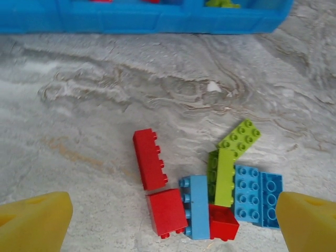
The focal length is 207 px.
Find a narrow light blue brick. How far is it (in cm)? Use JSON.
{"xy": [199, 206], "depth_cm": 21.4}
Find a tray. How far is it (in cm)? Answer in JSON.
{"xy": [158, 21], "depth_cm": 25.9}
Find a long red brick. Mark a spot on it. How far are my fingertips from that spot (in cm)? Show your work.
Where the fingertips would meet: at (173, 203), depth ~ 9.3 cm
Long red brick: at (149, 159), depth ~ 21.6 cm
Ahead = object depth - fingertip depth = 21.6 - 9.3 = 12.3 cm
Right of the fingertips ~ -2.3 cm
Down from the fingertips ~ 0.0 cm
Distance = sqrt(ahead**2 + right**2 + down**2) = sqrt(12.3**2 + (-2.3)**2 + 0.0**2) = 12.5 cm
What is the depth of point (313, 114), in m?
0.333
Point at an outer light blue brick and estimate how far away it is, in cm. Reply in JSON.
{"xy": [271, 199], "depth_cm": 25.2}
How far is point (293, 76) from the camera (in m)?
0.348
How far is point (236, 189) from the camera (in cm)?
24.4
